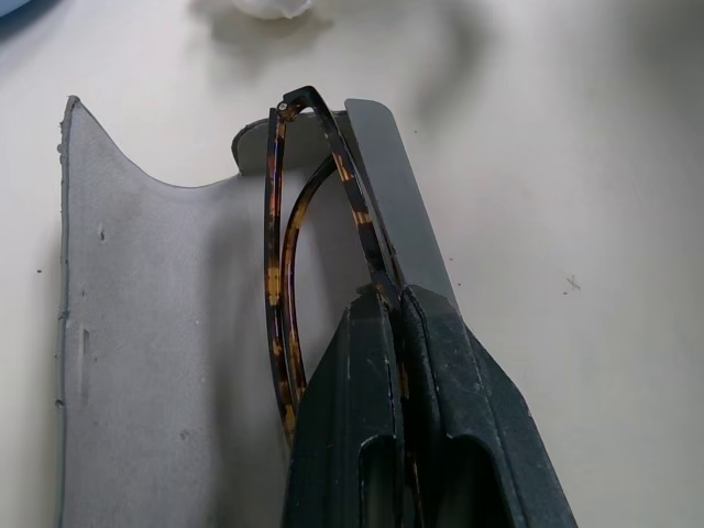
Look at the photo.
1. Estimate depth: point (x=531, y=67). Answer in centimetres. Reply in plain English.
Point (x=531, y=67) appears at a camera distance of 18.6 cm.
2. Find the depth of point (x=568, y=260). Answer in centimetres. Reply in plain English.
Point (x=568, y=260) has a depth from the camera of 15.0 cm.
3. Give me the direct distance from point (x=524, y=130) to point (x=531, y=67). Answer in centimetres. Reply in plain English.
The vector from point (x=524, y=130) to point (x=531, y=67) has a length of 3.5 cm.
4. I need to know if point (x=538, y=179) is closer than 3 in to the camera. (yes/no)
No.
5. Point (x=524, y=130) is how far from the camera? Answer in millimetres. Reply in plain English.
The estimated depth of point (x=524, y=130) from the camera is 173 mm.
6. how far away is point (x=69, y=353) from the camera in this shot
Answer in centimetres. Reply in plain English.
Point (x=69, y=353) is at a depth of 9.7 cm.
